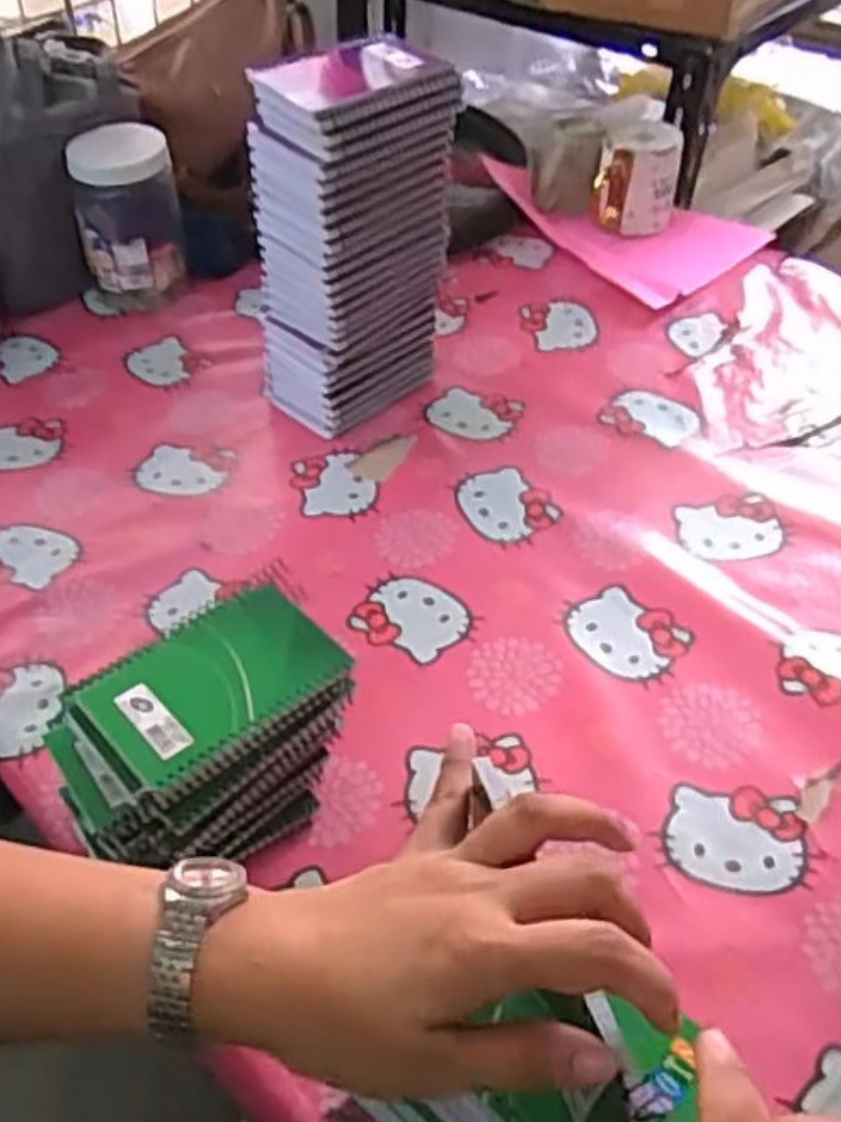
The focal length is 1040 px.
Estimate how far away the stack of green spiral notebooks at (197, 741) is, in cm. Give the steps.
Edge pixels: (74, 821), (352, 659)
Physical size ≈ 18.9 cm
Size in pixels = √((352 - 74)² + (821 - 659)²) = 322 px
Distance from the camera = focal length · physical size / size in pixels = 1040 · 18.9 / 322 = 61.0 cm
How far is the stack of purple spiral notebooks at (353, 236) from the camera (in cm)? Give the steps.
Edge pixels: (343, 42), (343, 435)
Physical size ≈ 32.7 cm
Size in pixels = 435 - 42 = 393 px
Distance from the camera = focal length · physical size / size in pixels = 1040 · 32.7 / 393 = 86.5 cm
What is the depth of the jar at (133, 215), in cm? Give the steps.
Edge pixels: (109, 123), (146, 309)
Physical size ≈ 19.3 cm
Size in pixels = √((146 - 109)² + (309 - 123)²) = 190 px
Distance from the camera = focal length · physical size / size in pixels = 1040 · 19.3 / 190 = 105.6 cm
